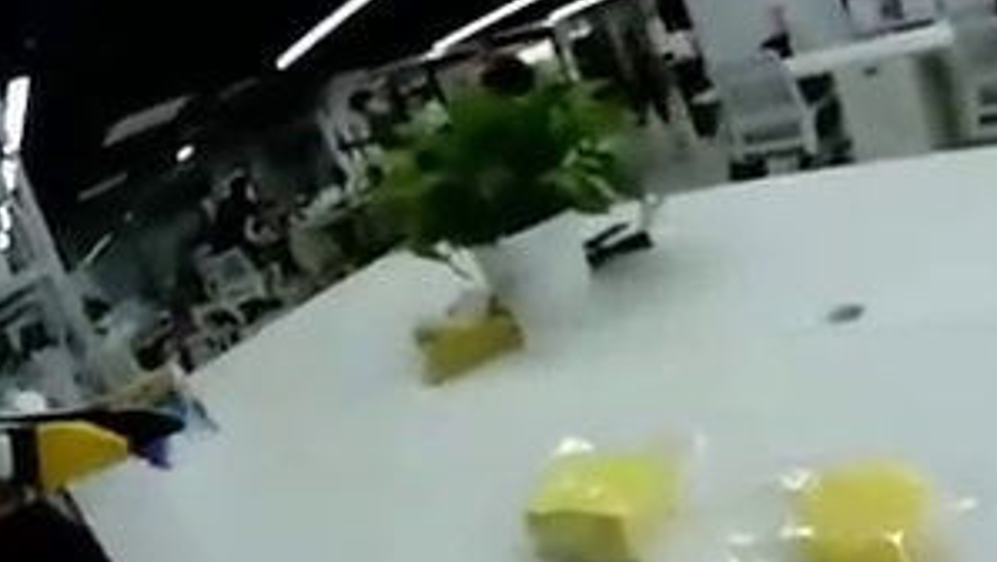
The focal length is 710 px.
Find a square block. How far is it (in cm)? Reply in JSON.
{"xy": [607, 506], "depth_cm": 43.9}
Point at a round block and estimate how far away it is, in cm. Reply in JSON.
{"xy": [868, 526], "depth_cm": 33.3}
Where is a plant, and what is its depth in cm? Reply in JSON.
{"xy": [500, 182], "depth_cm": 85.5}
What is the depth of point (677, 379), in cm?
66.0
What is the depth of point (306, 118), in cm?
534.9
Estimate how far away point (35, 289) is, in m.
2.012
